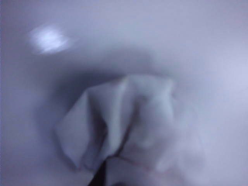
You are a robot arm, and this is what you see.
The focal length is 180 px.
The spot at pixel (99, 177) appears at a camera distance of 0.081 meters.
